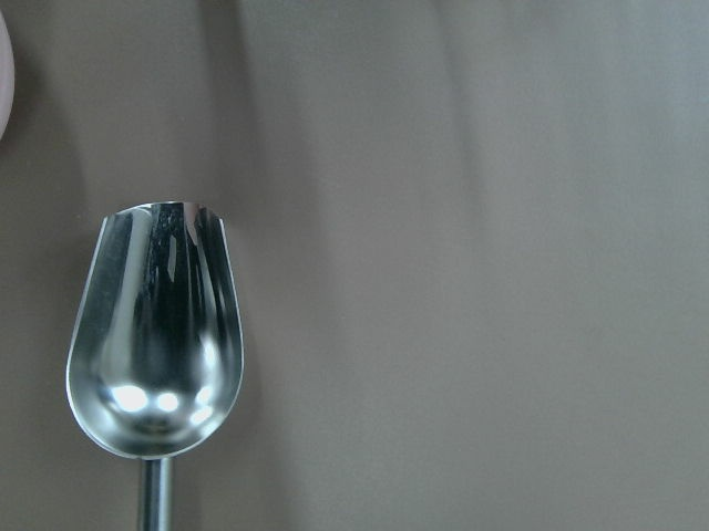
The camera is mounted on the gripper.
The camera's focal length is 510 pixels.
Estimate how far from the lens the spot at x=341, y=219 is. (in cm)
About 32.2 cm
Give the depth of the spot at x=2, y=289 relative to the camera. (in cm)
About 31.8 cm
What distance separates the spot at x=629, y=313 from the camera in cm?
About 32.8 cm
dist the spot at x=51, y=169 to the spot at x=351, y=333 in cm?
About 21.2 cm
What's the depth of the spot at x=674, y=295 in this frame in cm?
About 32.8 cm
